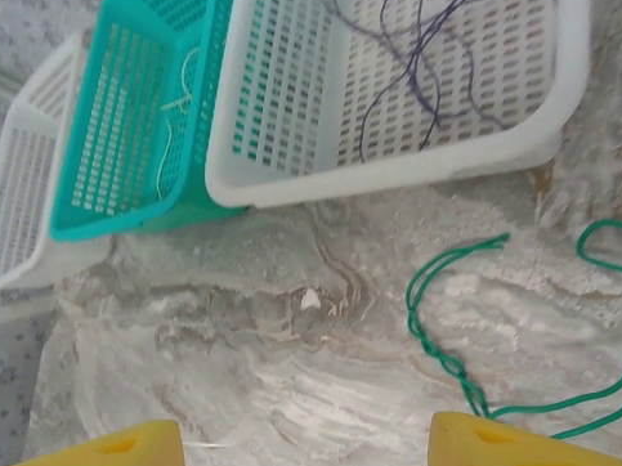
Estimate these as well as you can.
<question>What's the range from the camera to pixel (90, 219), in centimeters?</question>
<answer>58.6 centimeters</answer>
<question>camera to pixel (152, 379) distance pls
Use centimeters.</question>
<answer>53.5 centimeters</answer>
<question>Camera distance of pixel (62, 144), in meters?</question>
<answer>0.611 meters</answer>
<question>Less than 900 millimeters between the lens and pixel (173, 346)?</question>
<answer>yes</answer>
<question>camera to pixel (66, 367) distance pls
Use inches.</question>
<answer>26.4 inches</answer>
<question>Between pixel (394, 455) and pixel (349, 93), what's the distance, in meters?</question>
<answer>0.301 meters</answer>
